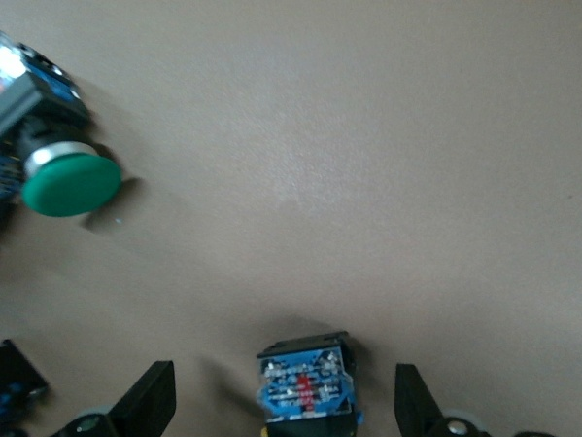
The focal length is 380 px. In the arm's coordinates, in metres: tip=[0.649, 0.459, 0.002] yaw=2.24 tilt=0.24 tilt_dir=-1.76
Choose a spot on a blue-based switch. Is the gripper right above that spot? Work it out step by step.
Blue-based switch: pixel (302, 393)
Going straight down, the gripper lands at: (288, 372)
Offset right in the image ≈ 0.011 m
Offset up in the image ≈ 0.001 m
Image right, in the arm's axes = (cos(yaw), sin(yaw)) = (cos(2.24), sin(2.24)) = (-0.620, 0.784)
Image up, in the arm's axes = (-sin(yaw), cos(yaw)) = (-0.784, -0.620)
Move = offset right · image right + offset up · image up = 0.011 · (-0.620, 0.784) + 0.001 · (-0.784, -0.620) = (-0.008, 0.008) m
Goal = tip + move = (0.649, 0.459) + (-0.008, 0.008) = (0.641, 0.467) m
Length of the move = √((-0.008)² + 0.008²) = 0.011 m
Lined up (within 0.02 m)? 0.011 < 0.02, so yes
